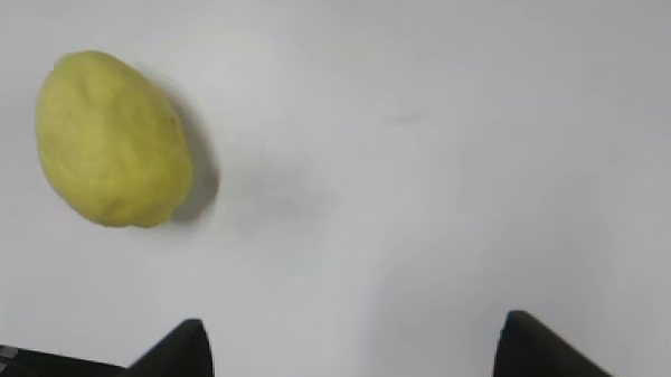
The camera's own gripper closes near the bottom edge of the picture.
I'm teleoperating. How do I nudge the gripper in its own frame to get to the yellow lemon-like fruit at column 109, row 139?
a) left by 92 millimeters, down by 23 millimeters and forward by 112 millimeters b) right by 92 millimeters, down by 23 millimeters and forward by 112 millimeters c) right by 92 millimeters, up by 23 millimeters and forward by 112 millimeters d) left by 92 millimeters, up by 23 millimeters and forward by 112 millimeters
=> d
